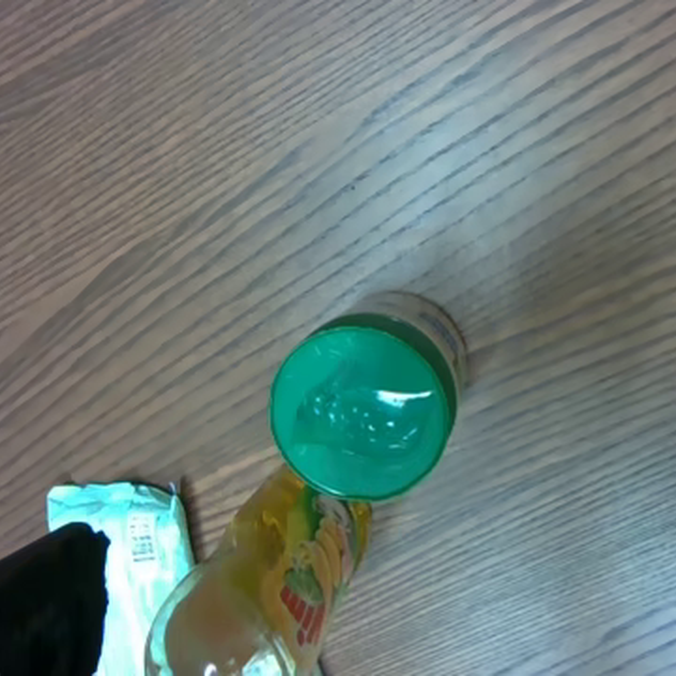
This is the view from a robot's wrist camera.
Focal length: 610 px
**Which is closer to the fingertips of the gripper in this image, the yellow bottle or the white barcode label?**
the yellow bottle

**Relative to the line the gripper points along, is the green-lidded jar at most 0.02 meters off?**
no

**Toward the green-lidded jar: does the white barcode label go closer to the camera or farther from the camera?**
closer

